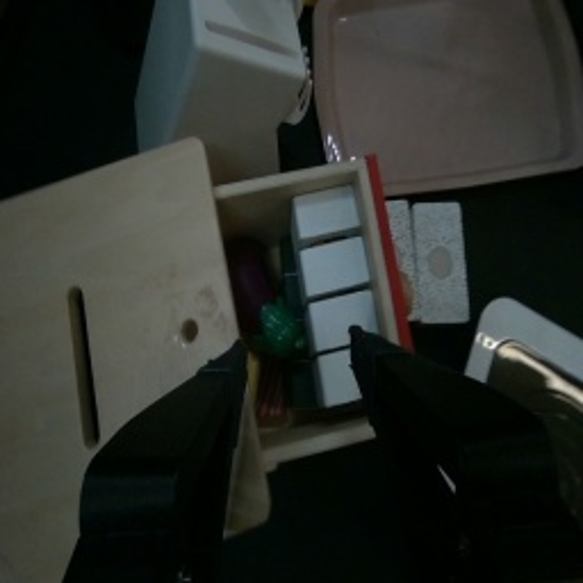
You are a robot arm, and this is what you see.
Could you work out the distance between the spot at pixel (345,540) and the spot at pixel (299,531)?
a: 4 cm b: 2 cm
a
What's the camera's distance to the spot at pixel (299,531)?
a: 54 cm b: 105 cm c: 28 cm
c
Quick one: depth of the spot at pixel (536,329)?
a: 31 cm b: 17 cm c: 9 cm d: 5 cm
a
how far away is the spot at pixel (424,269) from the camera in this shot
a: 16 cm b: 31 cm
b
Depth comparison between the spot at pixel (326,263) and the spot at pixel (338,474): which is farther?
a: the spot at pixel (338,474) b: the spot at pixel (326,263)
a
